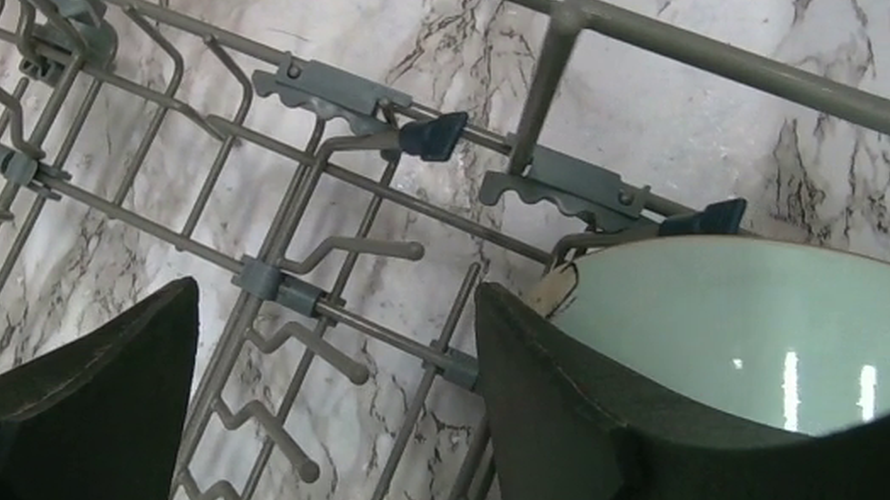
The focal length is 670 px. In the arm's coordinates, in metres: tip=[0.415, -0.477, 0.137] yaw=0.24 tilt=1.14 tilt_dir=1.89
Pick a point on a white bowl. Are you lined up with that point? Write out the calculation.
White bowl: at (780, 334)
Spot straight below the gripper: (387, 330)
Error right in the image ~ 0.085 m
Error up in the image ~ -0.010 m
Image right, in the arm's axes = (cos(yaw), sin(yaw)) = (cos(0.24), sin(0.24)) = (0.971, 0.238)
Image up, in the arm's axes = (-sin(yaw), cos(yaw)) = (-0.238, 0.971)
Move = error right * image right + error up * image up = 0.085 * (0.971, 0.238) + (-0.010) * (-0.238, 0.971) = (0.085, 0.011) m
New position = tip + move = (0.415, -0.477) + (0.085, 0.011) = (0.500, -0.466) m
Length of the move = sqrt(0.085**2 + 0.011**2) = 0.086 m
Lined up (within 0.02 m)? 0.086 >= 0.02, so no
